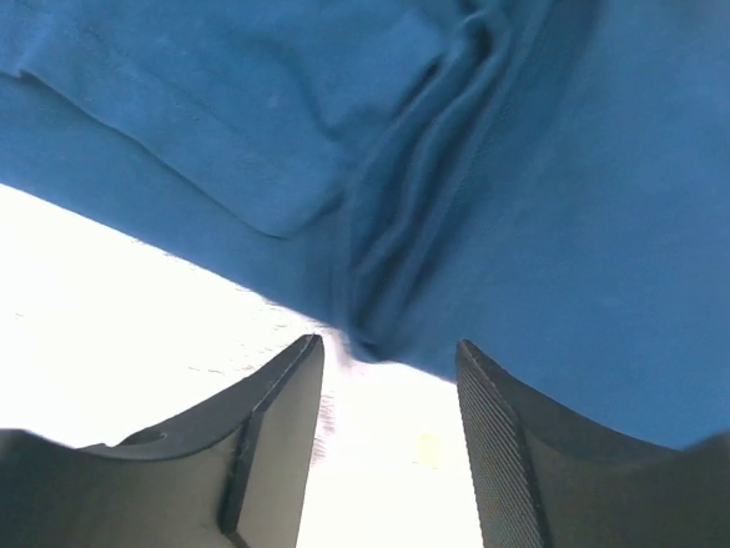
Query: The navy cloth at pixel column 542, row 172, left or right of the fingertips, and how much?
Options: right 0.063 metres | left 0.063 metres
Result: right 0.063 metres
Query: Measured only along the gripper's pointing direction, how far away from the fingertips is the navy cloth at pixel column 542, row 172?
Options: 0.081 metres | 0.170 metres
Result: 0.081 metres
